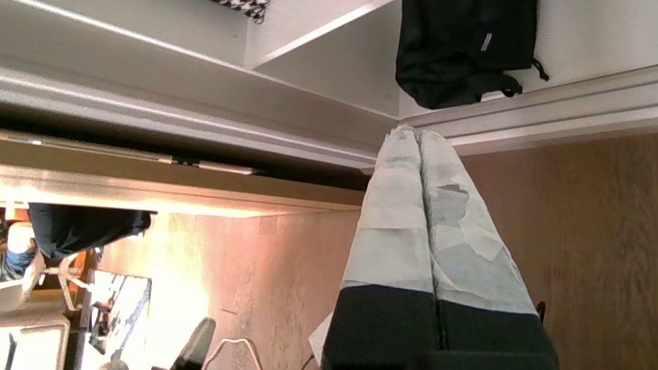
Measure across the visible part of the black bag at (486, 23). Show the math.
True size ~ 31.2 cm
Endpoints: (402, 24), (536, 23)
Size in pixels = sqrt((536 - 402)**2 + (24 - 23)**2) = 134 px
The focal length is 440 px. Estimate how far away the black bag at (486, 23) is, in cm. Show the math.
Depth = focal length * true size / size in pixels = 440 * 31.2 / 134 = 102.4 cm
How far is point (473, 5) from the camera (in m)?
0.988
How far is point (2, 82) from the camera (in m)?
0.654
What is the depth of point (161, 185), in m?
0.902
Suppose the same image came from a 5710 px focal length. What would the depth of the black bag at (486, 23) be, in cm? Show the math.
Depth = focal length * true size / size in pixels = 5710 * 31.2 / 134 = 1329.5 cm
